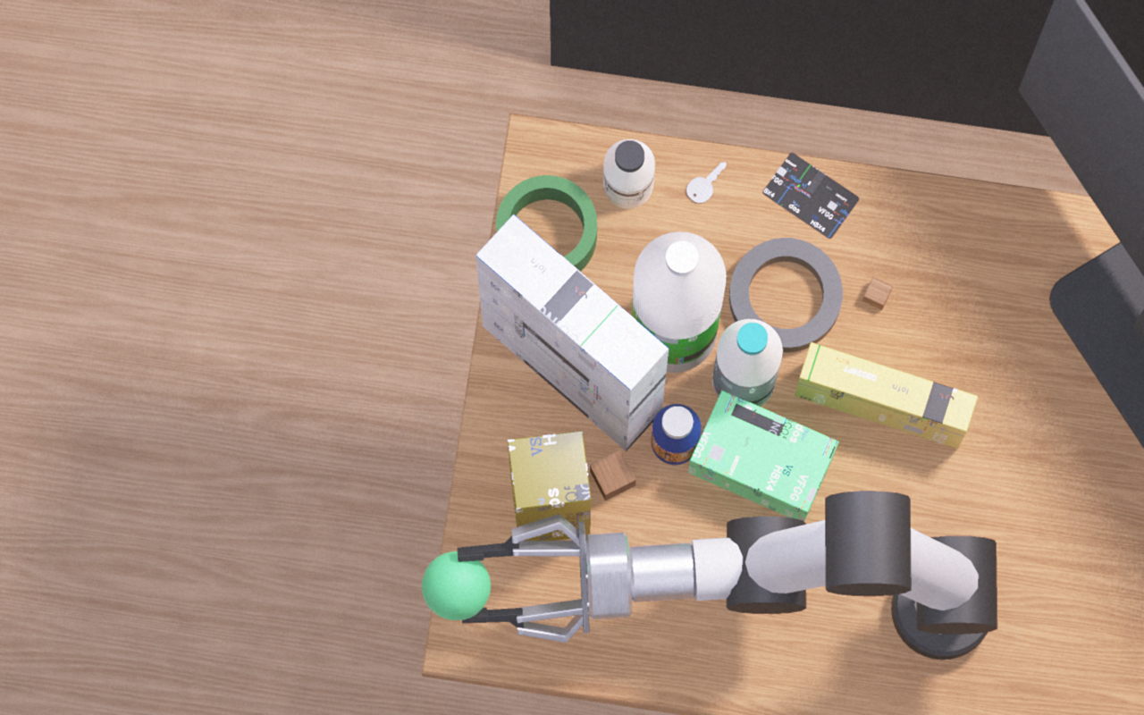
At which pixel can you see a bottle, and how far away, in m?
(676, 433), 3.803 m

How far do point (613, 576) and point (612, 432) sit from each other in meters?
0.203

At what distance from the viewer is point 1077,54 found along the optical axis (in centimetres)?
364.9

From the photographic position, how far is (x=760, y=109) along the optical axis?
16.114 ft

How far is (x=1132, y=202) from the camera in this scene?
3756 mm

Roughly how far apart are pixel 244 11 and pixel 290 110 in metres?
0.145

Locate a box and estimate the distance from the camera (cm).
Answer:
(762,457), 383.4 cm

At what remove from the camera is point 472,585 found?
3.718 metres

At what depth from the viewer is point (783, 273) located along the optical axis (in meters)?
3.943

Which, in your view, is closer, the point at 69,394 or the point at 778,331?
the point at 778,331

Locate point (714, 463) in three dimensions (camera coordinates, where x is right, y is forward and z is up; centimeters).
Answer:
(14.1, 383.3, -10.5)

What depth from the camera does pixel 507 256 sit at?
3638 mm

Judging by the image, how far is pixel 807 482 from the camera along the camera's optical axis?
3829 mm

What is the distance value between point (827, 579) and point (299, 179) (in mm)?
1584

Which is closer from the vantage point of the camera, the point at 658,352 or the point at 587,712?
the point at 658,352

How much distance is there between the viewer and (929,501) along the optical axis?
389.2 cm

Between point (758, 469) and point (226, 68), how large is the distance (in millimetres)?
1346

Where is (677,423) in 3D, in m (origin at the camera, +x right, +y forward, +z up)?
(0.104, 3.805, -0.065)

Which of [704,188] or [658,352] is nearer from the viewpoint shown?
[658,352]
